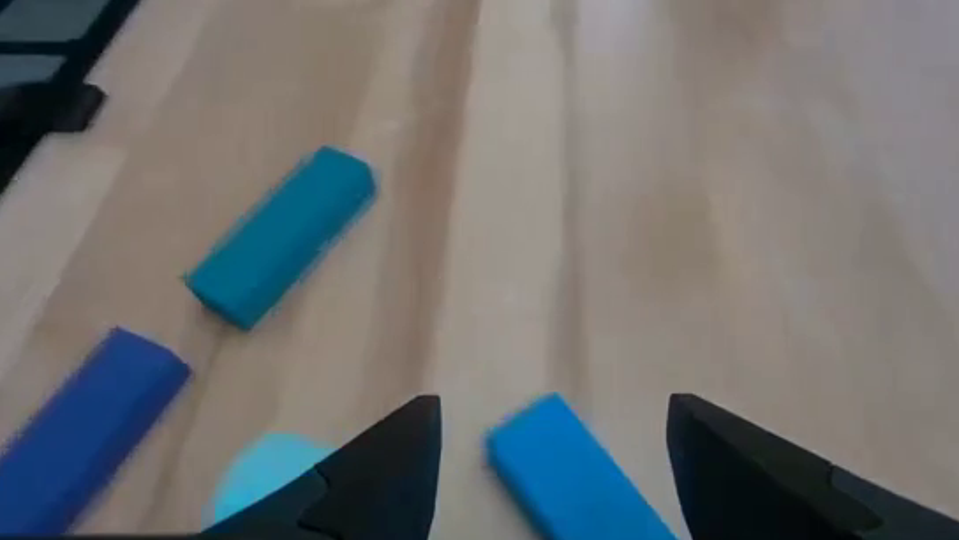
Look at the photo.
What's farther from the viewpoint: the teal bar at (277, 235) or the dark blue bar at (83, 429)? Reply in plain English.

Between the teal bar at (277, 235) and the dark blue bar at (83, 429), the more distant from the lens is the teal bar.

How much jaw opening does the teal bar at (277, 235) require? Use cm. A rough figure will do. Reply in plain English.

The span of the teal bar at (277, 235) from edge to edge is 3 centimeters.

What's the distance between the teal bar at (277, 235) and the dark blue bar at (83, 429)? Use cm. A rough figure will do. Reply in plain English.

The distance from the teal bar at (277, 235) to the dark blue bar at (83, 429) is 8 centimeters.

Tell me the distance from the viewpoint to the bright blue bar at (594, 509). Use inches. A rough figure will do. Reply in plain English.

The depth of the bright blue bar at (594, 509) is 5 inches.

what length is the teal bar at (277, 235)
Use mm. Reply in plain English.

The estimated length of the teal bar at (277, 235) is 74 millimeters.

